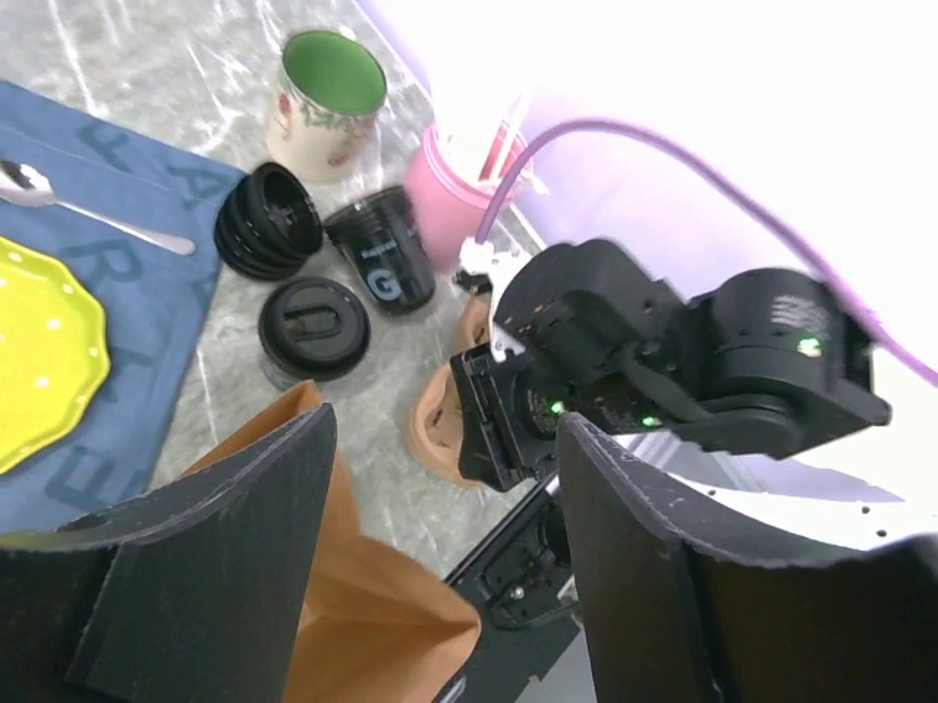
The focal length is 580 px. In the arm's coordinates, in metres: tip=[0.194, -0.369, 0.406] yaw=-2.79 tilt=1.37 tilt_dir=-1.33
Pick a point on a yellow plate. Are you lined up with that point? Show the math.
Yellow plate: at (37, 352)
Going straight down, the gripper lands at: (236, 562)
Error right in the picture ~ -0.175 m
Error up in the picture ~ 0.141 m
Picture right, in the arm's axes = (cos(yaw), sin(yaw)) = (cos(-2.79), sin(-2.79)) = (-0.939, -0.344)
Picture up, in the arm's axes = (-sin(yaw), cos(yaw)) = (0.344, -0.939)
Move = error right * picture right + error up * picture up = -0.175 * (-0.939, -0.344) + 0.141 * (0.344, -0.939) = (0.213, -0.072) m
New position = tip + move = (0.194, -0.369) + (0.213, -0.072) = (0.407, -0.441) m
Distance to move = sqrt(0.213**2 + (-0.072)**2) = 0.225 m
Lined up (within 0.02 m)? 0.225 >= 0.02, so no
